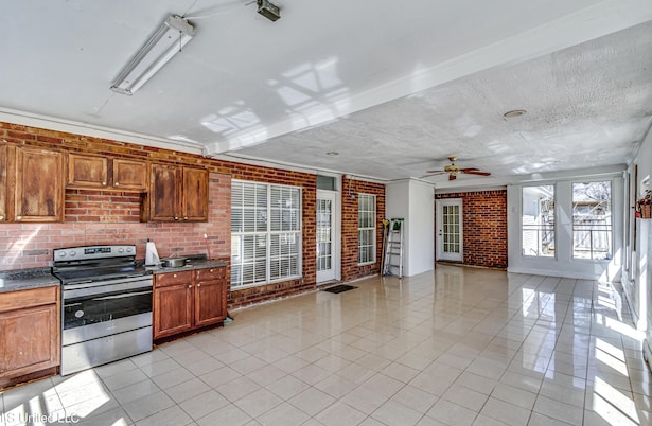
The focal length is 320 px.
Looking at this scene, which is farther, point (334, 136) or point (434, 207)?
point (434, 207)

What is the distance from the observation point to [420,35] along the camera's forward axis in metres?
1.98

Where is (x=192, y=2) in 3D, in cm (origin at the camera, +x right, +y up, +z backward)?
(-70, 110, -170)

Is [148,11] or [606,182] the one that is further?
[606,182]

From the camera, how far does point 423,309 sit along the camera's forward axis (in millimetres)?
5201

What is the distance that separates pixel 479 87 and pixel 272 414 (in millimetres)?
3043

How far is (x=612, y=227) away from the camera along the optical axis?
23.6 ft

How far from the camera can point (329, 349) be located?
12.1 feet

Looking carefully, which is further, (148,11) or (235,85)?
(235,85)

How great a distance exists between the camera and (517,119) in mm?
3399

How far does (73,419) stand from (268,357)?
1.66 meters

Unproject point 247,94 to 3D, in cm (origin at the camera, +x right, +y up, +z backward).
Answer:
(-71, 107, -294)

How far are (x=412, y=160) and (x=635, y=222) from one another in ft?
12.6

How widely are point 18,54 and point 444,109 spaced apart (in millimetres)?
3328

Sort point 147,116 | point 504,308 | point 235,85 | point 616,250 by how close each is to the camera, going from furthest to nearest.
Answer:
point 616,250, point 504,308, point 147,116, point 235,85

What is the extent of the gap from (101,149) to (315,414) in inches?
151

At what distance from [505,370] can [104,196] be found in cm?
487

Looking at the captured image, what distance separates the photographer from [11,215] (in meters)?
3.15

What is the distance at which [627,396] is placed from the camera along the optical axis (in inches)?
105

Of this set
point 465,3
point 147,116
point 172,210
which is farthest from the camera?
point 172,210

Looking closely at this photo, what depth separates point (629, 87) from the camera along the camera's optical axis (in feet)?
8.58

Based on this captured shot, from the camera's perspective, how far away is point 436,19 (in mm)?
1831

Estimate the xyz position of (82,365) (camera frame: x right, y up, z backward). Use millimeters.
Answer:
(-2422, -1513, -3211)
